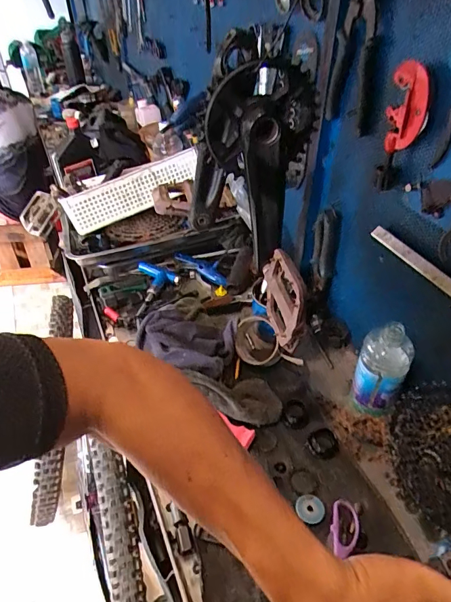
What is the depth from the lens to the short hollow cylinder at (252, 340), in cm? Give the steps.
Edge pixels: (257, 315), (257, 366)
True size parallel to the image plane ≈ 8.8 cm
Apparent size = 366 − 315 = 51 px
Focal length ≈ 410 px
Distance from the camera = focal length × true size ÷ apparent size = 410 × 8.8 ÷ 51 = 70.7 cm
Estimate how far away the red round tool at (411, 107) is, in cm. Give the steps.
Edge pixels: (412, 59), (402, 150)
True size parallel to the image plane ≈ 11.2 cm
Apparent size = √((412 − 402)² + (150 − 59)²) = 92 px
Distance from the camera = focal length × true size ÷ apparent size = 410 × 11.2 ÷ 92 = 49.9 cm
